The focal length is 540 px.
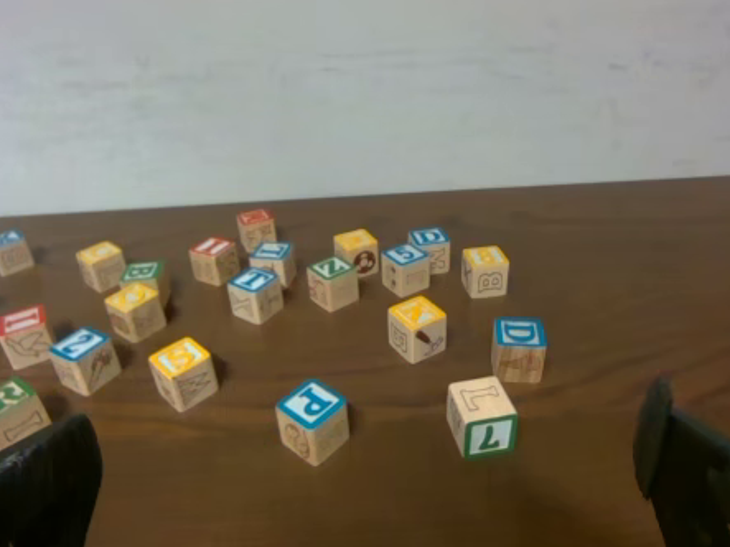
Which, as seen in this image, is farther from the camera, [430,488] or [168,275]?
[168,275]

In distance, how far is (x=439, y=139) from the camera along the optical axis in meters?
0.599

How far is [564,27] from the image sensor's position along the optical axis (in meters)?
0.546

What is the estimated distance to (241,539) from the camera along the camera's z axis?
26.7cm

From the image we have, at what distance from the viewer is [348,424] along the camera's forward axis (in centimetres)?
30.7

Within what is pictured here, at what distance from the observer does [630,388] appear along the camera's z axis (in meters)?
0.343

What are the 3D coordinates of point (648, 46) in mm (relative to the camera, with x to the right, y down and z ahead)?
(300, -240, 559)

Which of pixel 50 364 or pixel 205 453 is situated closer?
pixel 205 453

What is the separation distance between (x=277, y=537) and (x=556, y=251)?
13.93 inches

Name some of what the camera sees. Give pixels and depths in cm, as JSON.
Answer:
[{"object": "white wall", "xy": [369, 73], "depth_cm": 56.0}]

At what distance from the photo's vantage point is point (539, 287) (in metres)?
0.446

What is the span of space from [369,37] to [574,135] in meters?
0.255

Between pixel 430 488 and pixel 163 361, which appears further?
pixel 163 361

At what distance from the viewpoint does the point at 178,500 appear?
11.28 inches

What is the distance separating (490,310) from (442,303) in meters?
0.038

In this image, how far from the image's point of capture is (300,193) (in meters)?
0.624

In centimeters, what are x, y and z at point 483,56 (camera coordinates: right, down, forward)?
(12.4, -22.7, 55.7)

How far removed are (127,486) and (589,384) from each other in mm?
285
